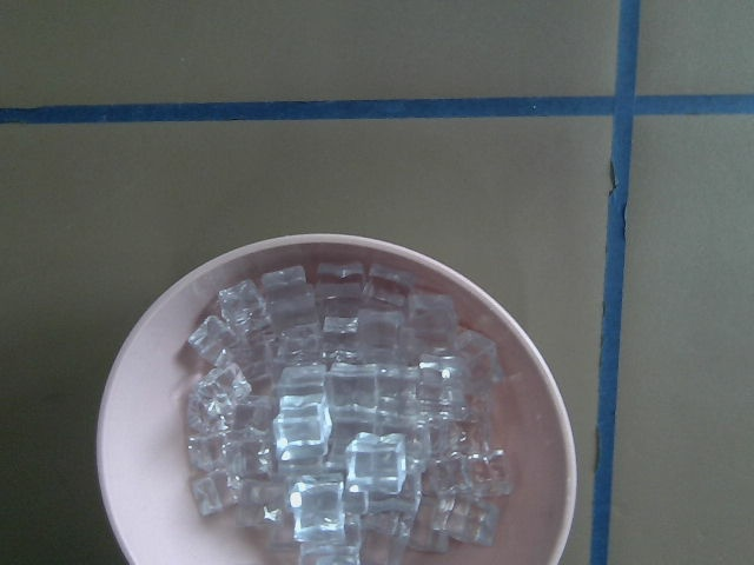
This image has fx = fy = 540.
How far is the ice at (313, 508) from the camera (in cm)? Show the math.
Actual size ≈ 2.5 cm
Opposite edges: (293, 510), (342, 507)
Size in the image = √((342 − 293)² + (510 − 507)²) = 49 px
Depth = focal length × actual size ÷ size in the image = 540 × 2.5 ÷ 49 = 27.6 cm
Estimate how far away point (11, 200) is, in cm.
32.9
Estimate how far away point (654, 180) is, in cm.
29.3
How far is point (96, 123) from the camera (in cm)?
31.7
